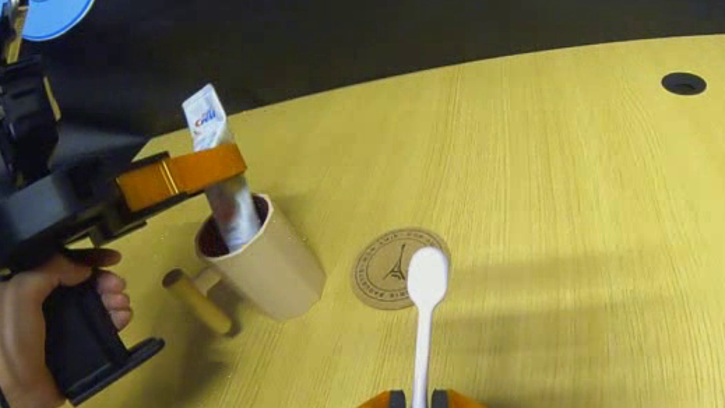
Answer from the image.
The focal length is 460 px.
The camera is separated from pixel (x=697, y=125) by 356 millimeters.
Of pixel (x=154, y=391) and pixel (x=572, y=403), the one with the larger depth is pixel (x=154, y=391).
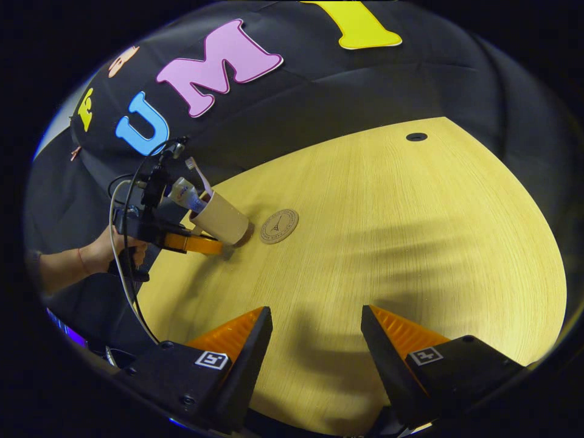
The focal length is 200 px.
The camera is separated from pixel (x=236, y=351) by 81 millimeters.
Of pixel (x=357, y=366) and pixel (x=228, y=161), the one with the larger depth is pixel (x=228, y=161).
